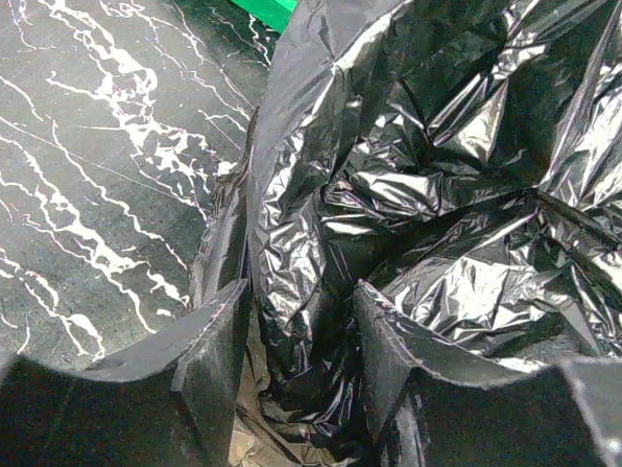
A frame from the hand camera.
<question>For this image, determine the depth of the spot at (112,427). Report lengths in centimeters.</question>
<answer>The depth is 5.0 centimeters.</answer>
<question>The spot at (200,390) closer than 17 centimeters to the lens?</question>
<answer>yes</answer>
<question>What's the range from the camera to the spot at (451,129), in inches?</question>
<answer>Somewhere near 6.5 inches.</answer>
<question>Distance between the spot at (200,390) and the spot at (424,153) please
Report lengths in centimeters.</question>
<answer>Somewhere around 12.8 centimeters.</answer>
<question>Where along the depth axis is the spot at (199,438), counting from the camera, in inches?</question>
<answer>3.4 inches, roughly.</answer>
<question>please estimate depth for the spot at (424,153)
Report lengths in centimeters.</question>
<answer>The depth is 16.8 centimeters.</answer>
